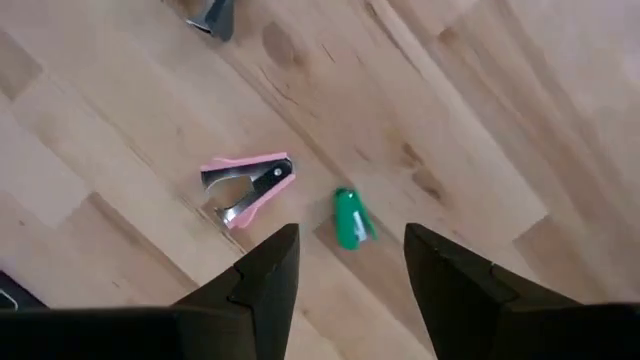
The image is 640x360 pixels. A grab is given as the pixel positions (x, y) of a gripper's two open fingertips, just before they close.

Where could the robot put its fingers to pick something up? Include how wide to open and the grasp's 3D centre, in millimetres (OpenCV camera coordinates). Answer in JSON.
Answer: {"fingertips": [[239, 140], [258, 231]], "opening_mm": 62, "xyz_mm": [-51, 4, 212]}

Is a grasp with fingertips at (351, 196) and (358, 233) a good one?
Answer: No

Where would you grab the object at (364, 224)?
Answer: [[320, 219], [386, 211]]

